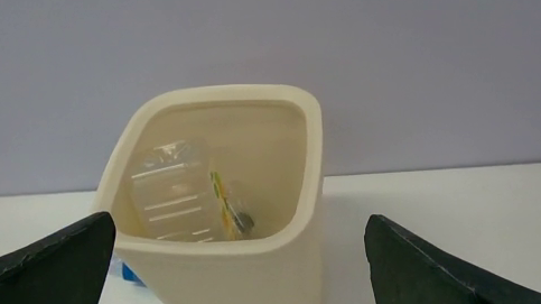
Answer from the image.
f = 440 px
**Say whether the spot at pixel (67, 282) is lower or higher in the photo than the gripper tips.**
Lower

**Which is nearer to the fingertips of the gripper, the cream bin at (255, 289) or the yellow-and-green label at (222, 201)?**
The cream bin

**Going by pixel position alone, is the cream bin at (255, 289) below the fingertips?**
Yes

